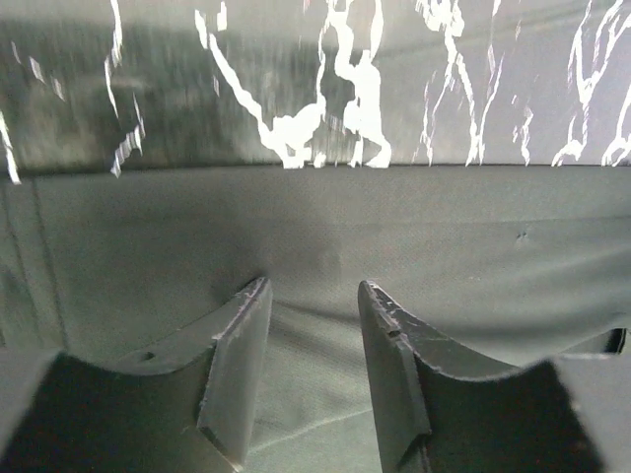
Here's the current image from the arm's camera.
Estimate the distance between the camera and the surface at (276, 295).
Around 160 millimeters.
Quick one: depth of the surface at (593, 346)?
It's roughly 302 millimeters from the lens.
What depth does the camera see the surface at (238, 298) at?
About 121 millimeters.
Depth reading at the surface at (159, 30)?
The camera is 115 millimeters from the surface at (159, 30).
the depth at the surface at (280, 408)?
Close to 180 millimeters.
